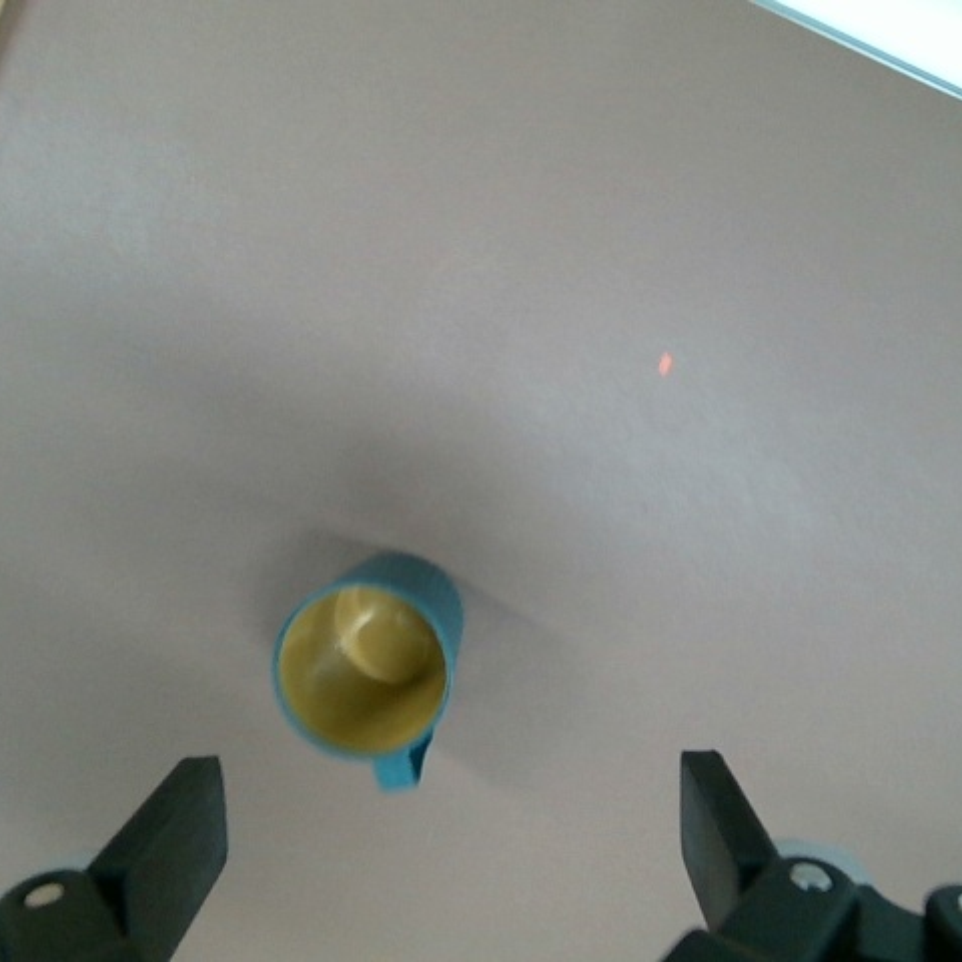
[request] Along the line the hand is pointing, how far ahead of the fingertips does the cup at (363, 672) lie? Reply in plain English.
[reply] About 10.3 inches along the axis.
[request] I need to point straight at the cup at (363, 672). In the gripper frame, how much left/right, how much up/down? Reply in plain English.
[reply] Move 2.6 inches to the left and 3.0 inches down.
